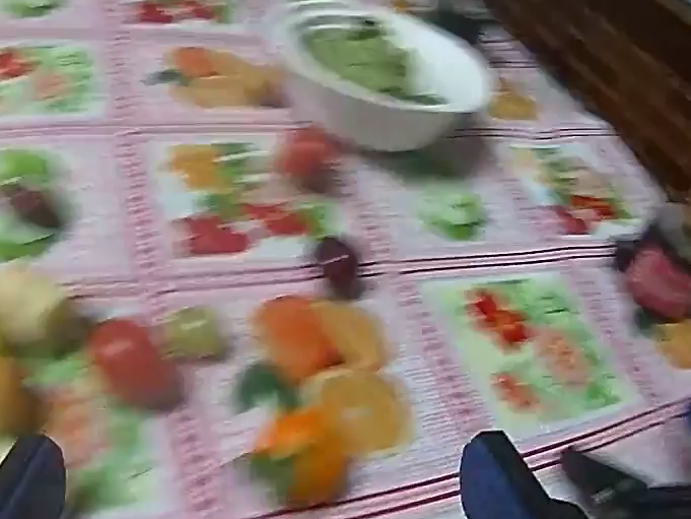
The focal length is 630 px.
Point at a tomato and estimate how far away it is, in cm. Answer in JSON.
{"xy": [137, 371], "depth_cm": 23.7}
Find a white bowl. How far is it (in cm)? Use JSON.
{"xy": [368, 119], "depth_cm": 33.6}
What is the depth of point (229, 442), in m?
0.227
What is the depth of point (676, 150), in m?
0.828
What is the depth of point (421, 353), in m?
0.274
